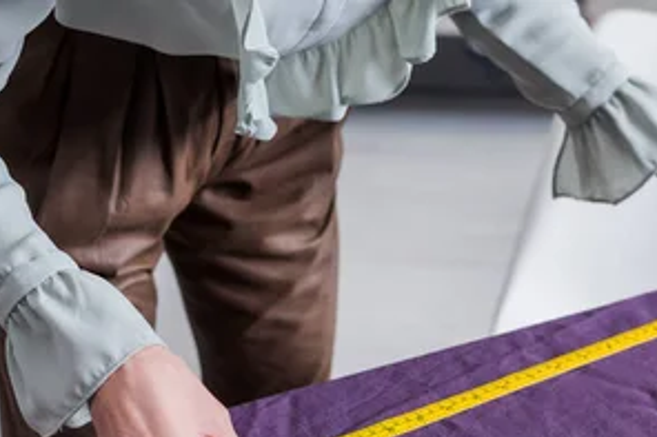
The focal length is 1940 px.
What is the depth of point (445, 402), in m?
1.587
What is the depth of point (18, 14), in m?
1.426
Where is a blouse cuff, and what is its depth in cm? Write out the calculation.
Pixel: (67, 344)
Edges: (27, 422), (103, 280)
Size in the image = √((103 − 27)² + (422 − 280)²) = 161 px
Physical size ≈ 11.6 cm
Depth = focal length × physical size / size in the image = 1940 × 11.6 / 161 = 139.8 cm
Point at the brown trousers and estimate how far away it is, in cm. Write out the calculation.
Pixel: (178, 200)
Edges: (27, 41), (325, 378)
Size in the image = √((325 − 27)² + (378 − 41)²) = 450 px
Physical size ≈ 39.7 cm
Depth = focal length × physical size / size in the image = 1940 × 39.7 / 450 = 171.2 cm
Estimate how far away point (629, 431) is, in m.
1.562
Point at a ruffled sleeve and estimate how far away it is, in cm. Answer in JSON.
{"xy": [620, 145], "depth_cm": 176.0}
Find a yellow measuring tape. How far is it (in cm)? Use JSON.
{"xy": [498, 391], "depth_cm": 160.3}
